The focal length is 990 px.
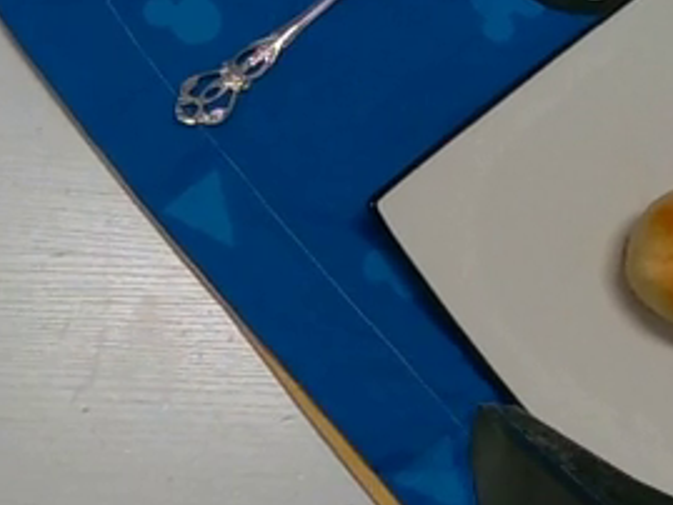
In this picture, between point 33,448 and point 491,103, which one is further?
point 491,103

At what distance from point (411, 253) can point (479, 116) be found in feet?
0.247

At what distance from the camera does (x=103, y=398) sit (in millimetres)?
418

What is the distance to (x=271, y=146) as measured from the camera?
0.456 metres

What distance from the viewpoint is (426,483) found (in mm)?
432

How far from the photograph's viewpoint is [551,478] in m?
0.116

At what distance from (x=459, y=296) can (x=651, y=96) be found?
0.138 metres

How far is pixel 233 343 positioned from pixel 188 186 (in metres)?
0.074

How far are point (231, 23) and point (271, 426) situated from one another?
7.44 inches

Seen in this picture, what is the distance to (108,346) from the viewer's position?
423mm

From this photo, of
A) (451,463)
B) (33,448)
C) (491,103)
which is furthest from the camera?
(491,103)

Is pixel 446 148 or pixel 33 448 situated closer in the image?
pixel 33 448

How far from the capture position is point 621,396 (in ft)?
1.481

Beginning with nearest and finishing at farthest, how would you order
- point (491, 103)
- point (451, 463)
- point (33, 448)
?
point (33, 448)
point (451, 463)
point (491, 103)

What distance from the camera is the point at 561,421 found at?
1.453ft

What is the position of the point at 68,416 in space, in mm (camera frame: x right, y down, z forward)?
(-116, 71, 413)

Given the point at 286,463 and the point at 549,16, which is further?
the point at 549,16

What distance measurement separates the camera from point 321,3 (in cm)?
47.8

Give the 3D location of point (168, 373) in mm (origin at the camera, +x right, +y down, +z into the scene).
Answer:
(-74, 53, 426)

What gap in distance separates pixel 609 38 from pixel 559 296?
128 millimetres

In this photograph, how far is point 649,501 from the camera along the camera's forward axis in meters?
0.106

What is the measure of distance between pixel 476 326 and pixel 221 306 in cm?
11.4

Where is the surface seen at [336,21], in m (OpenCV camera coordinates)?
(-0.001, -0.109, 0.477)
